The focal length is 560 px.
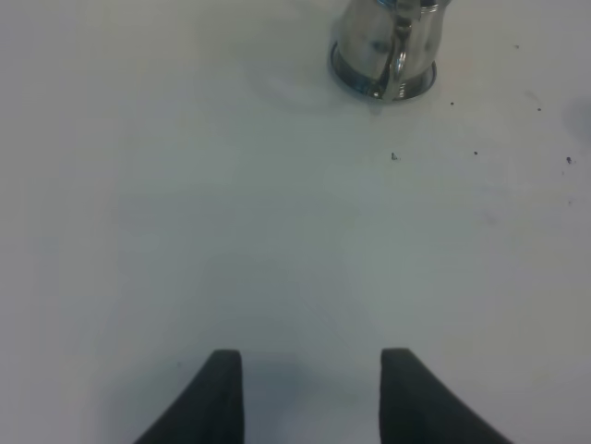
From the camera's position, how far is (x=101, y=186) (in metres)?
0.413

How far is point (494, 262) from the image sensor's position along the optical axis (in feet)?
1.337

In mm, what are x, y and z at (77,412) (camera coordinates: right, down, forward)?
(-124, 110, 323)

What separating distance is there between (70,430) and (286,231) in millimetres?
184

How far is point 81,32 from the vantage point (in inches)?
19.69

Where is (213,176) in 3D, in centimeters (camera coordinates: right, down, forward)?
(-6.1, -3.3, 42.8)

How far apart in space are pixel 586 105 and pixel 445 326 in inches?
10.47

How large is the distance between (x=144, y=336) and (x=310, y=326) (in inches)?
4.13

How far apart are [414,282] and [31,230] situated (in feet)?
0.870

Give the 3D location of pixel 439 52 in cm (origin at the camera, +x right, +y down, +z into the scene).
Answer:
(13.4, -15.4, 52.3)

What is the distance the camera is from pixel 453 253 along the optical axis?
40.8 cm

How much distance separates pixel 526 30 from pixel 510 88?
8.7 centimetres

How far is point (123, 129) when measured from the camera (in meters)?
0.444

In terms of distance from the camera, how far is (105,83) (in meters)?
0.470

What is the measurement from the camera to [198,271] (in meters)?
0.380

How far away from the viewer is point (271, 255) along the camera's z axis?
15.47 inches

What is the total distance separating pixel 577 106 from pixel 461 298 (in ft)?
0.766

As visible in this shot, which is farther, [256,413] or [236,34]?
[236,34]

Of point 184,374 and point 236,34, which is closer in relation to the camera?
point 184,374

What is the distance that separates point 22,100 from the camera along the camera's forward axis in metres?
0.453

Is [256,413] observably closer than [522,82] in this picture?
Yes
